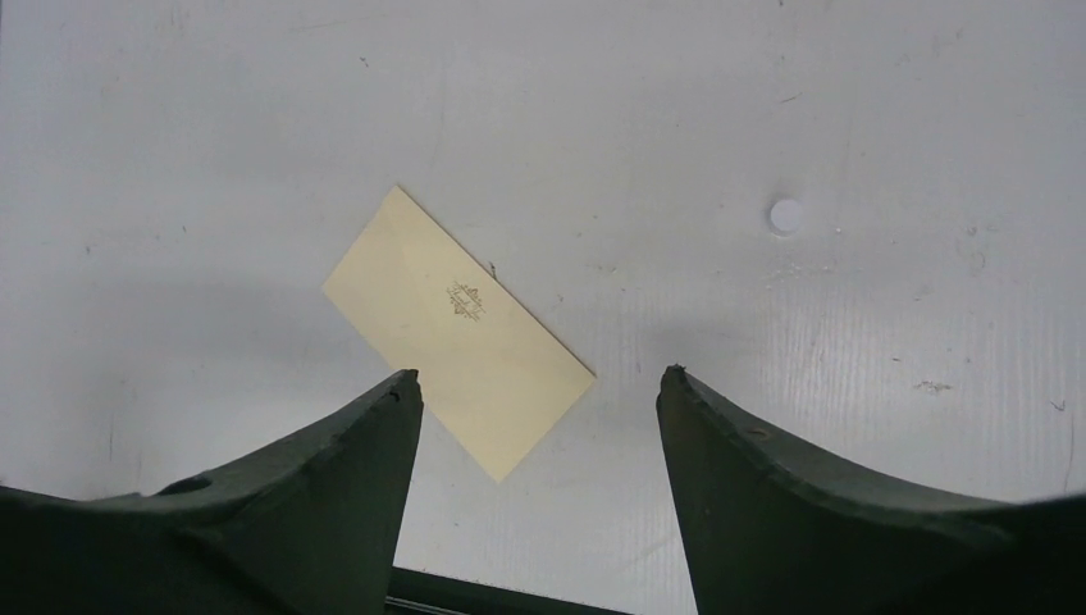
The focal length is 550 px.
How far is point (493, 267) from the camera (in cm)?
41.4
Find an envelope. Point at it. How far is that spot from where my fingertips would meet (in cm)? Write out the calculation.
Where the fingertips would meet: at (539, 378), depth ≈ 14.9 cm
Envelope: at (409, 287), depth ≈ 43.5 cm
Forward = object depth − fingertip depth = 43.5 − 14.9 = 28.6 cm
Right of the fingertips ≈ -10.5 cm
Down from the fingertips ≈ -3.7 cm
Straight-line distance = √(forward² + right² + down²) = √(28.6² + (-10.5)² + (-3.7)²) = 30.7 cm
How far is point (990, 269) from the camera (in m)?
0.312
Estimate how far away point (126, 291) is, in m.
0.540
